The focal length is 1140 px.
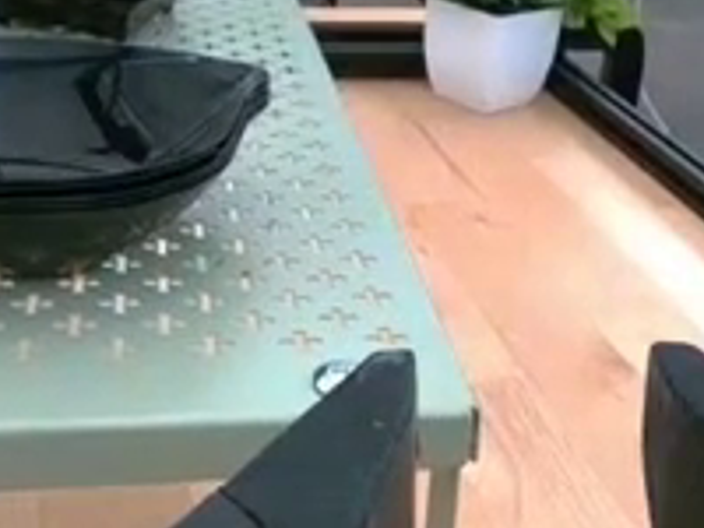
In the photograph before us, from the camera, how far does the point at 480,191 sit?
644 millimetres

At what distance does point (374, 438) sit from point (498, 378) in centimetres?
39.1

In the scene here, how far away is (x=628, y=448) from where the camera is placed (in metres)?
0.425

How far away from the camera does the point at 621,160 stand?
2.309ft

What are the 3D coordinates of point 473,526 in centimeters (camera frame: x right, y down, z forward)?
(4.1, 8.6, 38.0)

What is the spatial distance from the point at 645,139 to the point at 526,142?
2.96 inches

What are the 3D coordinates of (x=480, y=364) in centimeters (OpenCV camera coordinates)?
(5.4, 4.1, 47.5)

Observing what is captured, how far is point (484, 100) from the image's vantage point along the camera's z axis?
0.752 m

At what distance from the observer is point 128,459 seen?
175mm

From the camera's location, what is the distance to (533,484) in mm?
404

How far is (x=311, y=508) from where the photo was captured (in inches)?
2.84

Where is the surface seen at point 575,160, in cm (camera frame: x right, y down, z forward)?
(14.0, -6.5, 69.9)

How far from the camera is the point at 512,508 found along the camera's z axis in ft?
1.283

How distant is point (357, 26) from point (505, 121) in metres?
0.148

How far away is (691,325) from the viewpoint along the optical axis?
0.517 metres
